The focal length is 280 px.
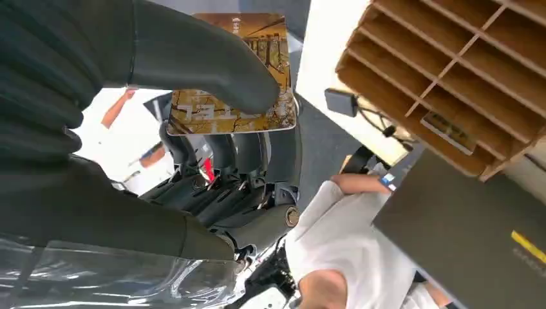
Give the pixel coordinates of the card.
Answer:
[275,54]

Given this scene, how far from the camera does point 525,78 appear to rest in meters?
0.258
